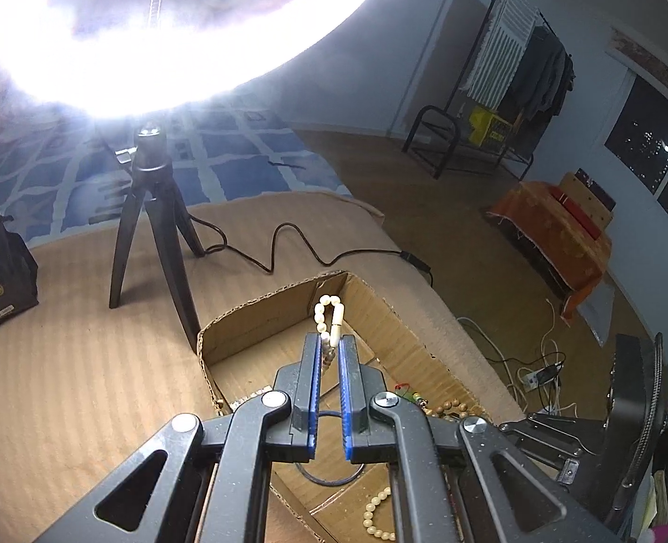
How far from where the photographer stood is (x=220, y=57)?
0.398 ft

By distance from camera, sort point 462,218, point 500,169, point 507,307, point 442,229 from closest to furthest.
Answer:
point 507,307 < point 442,229 < point 462,218 < point 500,169

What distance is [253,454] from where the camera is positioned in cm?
5.6

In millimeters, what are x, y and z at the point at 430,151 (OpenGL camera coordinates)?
(694, 855, -1872)

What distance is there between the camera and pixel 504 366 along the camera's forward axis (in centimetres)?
76.0

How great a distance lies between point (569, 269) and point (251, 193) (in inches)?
57.26

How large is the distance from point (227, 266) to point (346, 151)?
1332mm

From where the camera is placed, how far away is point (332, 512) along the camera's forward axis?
0.574 ft

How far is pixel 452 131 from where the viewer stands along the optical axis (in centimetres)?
158.1

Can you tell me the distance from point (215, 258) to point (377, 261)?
0.727ft

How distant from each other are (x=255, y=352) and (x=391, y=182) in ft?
4.21

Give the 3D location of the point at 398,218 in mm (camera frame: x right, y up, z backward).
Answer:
(263, 217, -1151)

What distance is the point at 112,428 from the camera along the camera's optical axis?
0.546 ft

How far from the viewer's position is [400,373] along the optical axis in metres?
0.28

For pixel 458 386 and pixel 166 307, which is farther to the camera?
pixel 166 307

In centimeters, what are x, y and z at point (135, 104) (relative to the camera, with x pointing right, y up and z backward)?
(-11.7, 9.9, -12.0)

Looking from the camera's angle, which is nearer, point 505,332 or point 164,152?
point 164,152

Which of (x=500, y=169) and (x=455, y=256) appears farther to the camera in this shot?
(x=500, y=169)

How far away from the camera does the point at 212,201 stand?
0.41 metres

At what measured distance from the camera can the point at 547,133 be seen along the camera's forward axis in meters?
1.88

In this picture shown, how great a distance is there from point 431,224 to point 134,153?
3.929 feet

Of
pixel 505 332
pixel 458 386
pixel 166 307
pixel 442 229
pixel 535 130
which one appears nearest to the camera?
pixel 458 386

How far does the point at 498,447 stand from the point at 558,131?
114.44 inches
